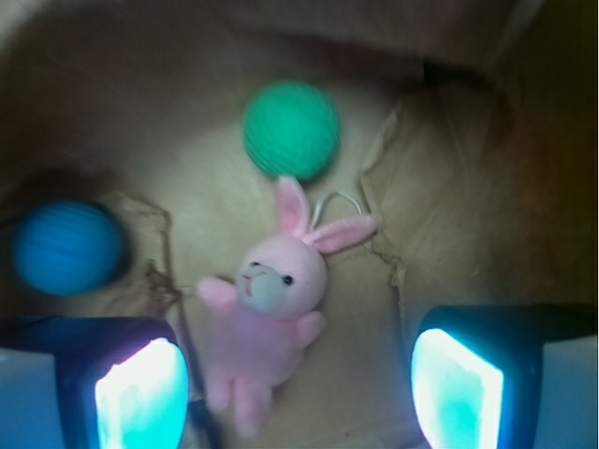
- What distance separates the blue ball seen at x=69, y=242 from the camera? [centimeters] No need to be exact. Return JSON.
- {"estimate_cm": 11}
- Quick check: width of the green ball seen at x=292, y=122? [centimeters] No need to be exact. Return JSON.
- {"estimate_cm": 4}
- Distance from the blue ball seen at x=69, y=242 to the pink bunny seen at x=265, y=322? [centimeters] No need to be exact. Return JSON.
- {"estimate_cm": 8}
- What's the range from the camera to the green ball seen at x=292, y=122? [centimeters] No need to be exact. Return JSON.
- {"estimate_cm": 11}
